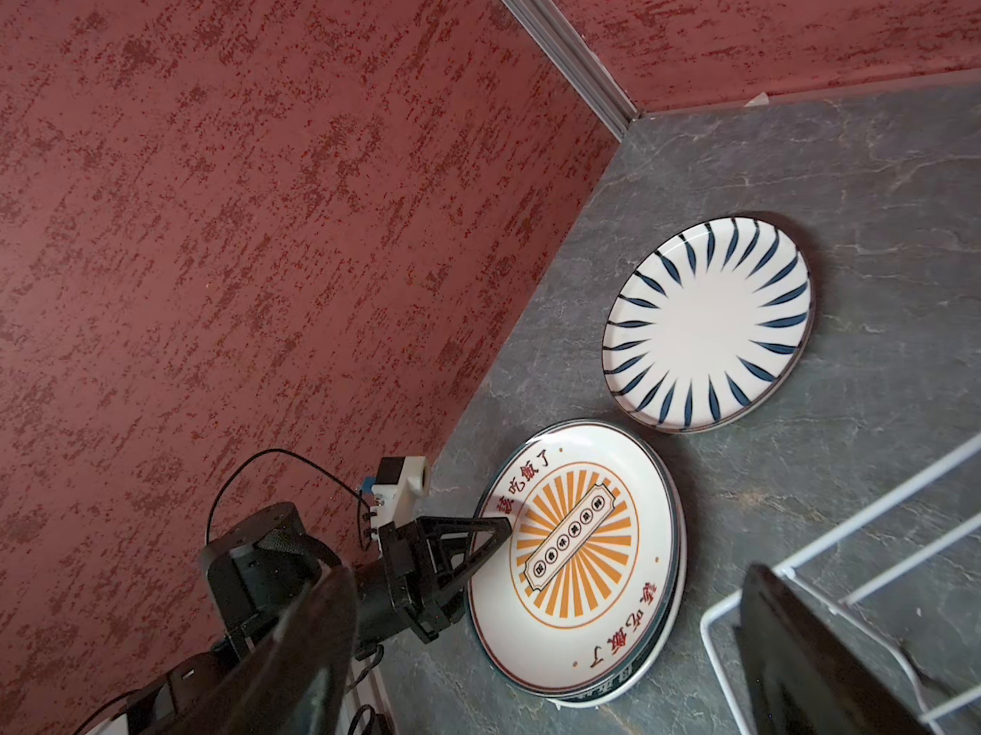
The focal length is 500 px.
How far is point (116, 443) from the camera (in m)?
0.524
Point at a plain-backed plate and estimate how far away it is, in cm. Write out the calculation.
Pixel: (706, 333)
Edge pixels: (624, 409), (792, 241)
Apparent size = √((792 - 624)² + (409 - 241)²) = 238 px
True size ≈ 19.8 cm
Distance = focal length · true size / apparent size = 500 · 19.8 / 238 = 41.6 cm
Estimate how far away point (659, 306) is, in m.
0.497
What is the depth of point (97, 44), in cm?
45.4
